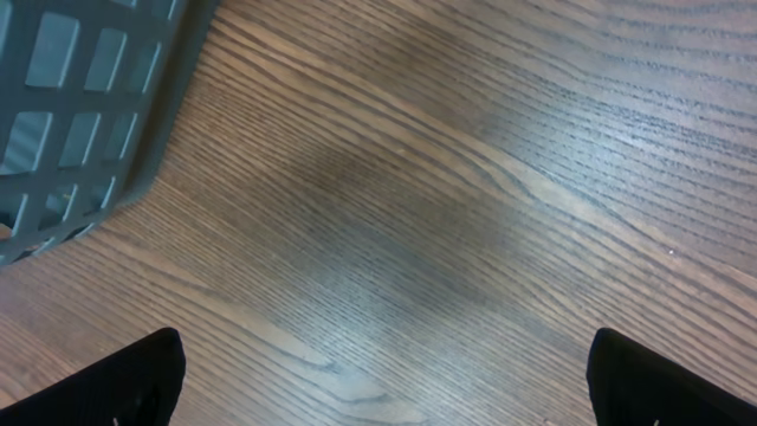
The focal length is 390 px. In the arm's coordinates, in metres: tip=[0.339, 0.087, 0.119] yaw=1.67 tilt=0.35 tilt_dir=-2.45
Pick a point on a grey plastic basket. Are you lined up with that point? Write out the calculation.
Grey plastic basket: pixel (98, 55)
Going straight down, the gripper lands at: (424, 236)
Error right in the image ≈ -0.133 m
Error up in the image ≈ 0.088 m
Image right, in the arm's axes = (cos(yaw), sin(yaw)) = (cos(1.67), sin(1.67)) = (-0.099, 0.995)
Image up, in the arm's axes = (-sin(yaw), cos(yaw)) = (-0.995, -0.099)
Move = error right × image right + error up × image up = -0.133 × (-0.099, 0.995) + 0.088 × (-0.995, -0.099) = (-0.074, -0.141) m
Goal = tip + move = (0.339, 0.087) + (-0.074, -0.141) = (0.265, -0.054) m
Length of the move = √((-0.074)² + (-0.141)²) = 0.159 m
Lined up (within 0.02 m)? 0.159 ≥ 0.02, so no
